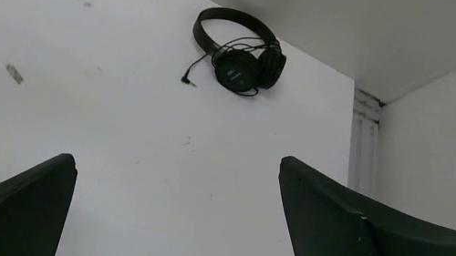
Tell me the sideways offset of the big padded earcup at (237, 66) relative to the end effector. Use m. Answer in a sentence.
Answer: The side offset from the fingertips to the big padded earcup at (237, 66) works out to 0.079 m to the right.
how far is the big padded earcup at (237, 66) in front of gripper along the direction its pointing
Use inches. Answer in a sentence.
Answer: Looking down the gripper's axis, the fingertips are behind the big padded earcup at (237, 66) by 13.6 in.
